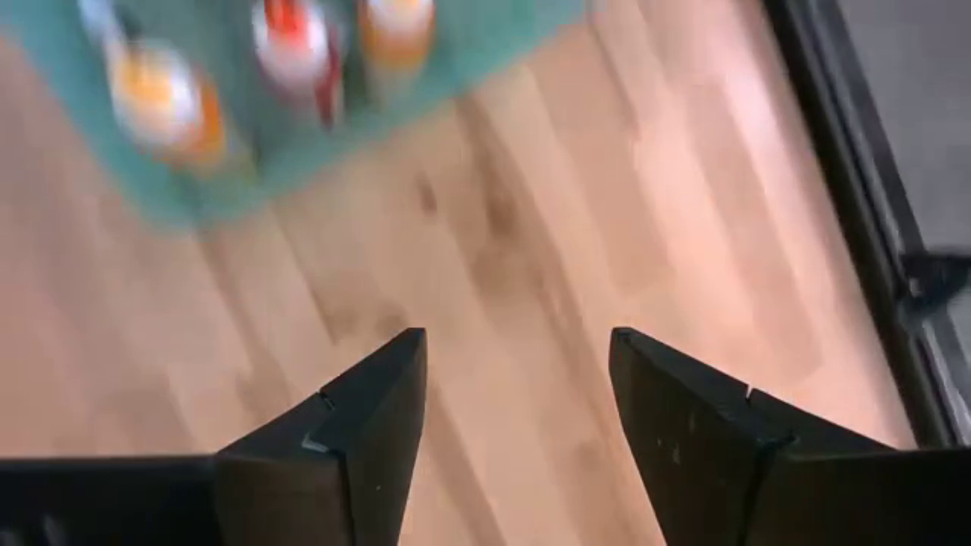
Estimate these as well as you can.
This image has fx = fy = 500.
Left or right: where is the bottle seen at (396, 21) relative to the jaws? left
Which direction, up or down in its own view, must the hand go to point right at the bottle seen at (396, 21)? up
how far do my fingers have to go to hit the teal tray seen at (490, 29), each way
Report lengths in centimetres. Round it. Number only. Use signs: + is right and down and forward. -1, -9, +25
